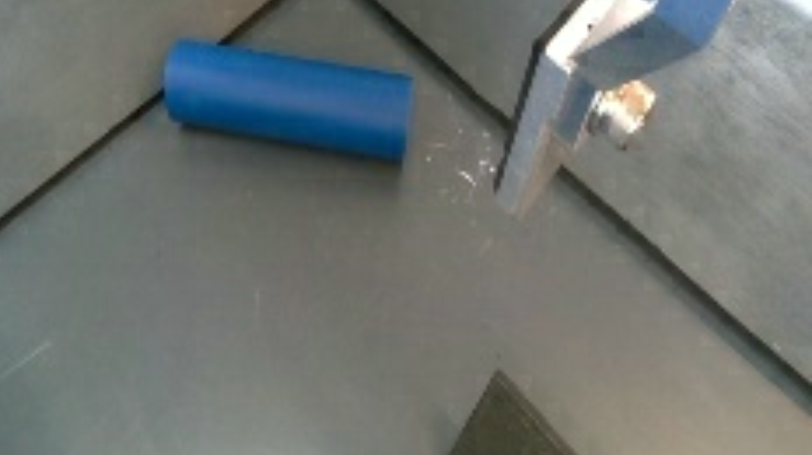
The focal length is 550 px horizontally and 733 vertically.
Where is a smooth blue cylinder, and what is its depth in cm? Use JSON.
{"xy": [211, 85], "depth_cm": 33.1}
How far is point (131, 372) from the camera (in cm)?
28.5
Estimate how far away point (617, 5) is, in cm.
10.5
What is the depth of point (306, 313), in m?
0.301
